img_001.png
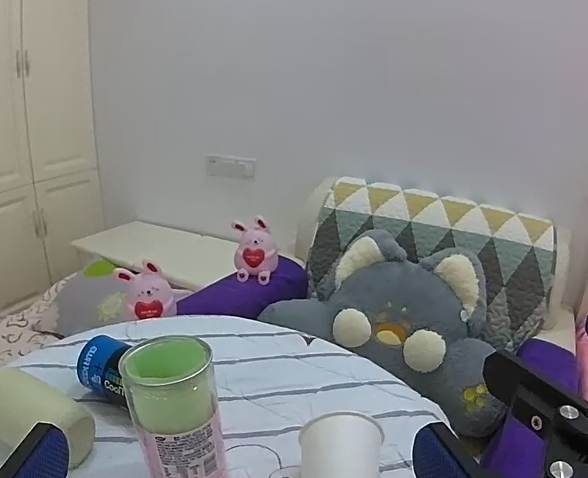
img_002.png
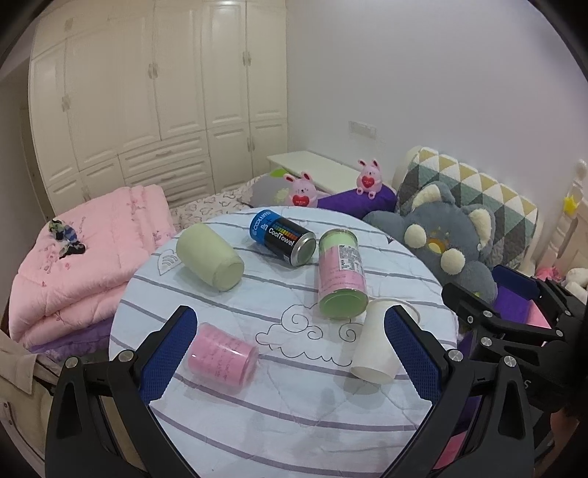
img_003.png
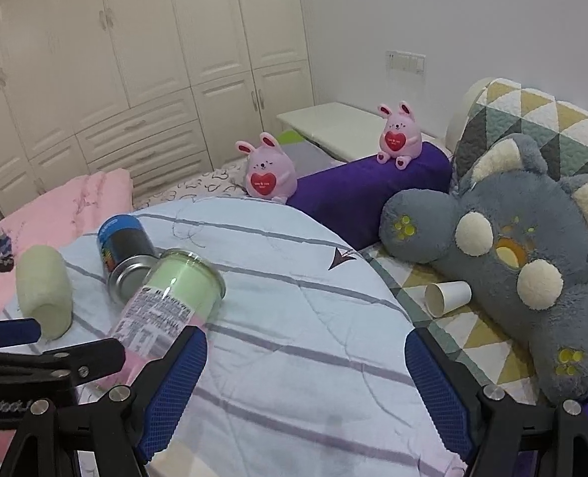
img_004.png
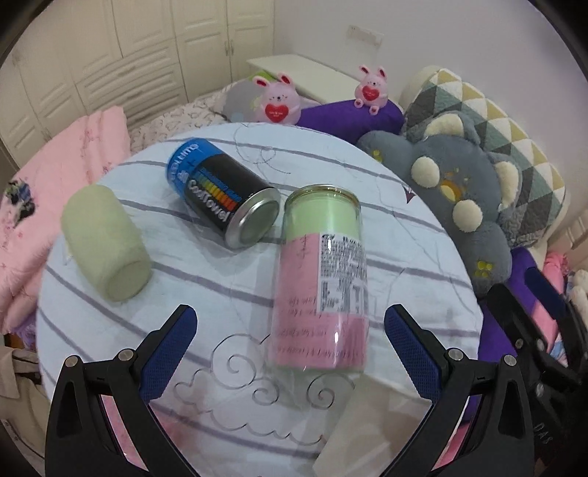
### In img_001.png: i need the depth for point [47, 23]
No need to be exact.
5 ft

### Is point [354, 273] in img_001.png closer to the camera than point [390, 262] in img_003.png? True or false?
False

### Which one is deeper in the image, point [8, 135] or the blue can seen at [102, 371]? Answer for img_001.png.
Point [8, 135]

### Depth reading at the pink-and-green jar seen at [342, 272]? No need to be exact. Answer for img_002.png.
1 ft

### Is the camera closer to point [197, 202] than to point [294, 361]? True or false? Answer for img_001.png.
False

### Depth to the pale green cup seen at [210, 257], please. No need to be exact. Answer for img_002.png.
1 ft

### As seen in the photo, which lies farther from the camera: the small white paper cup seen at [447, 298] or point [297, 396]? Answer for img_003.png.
The small white paper cup seen at [447, 298]

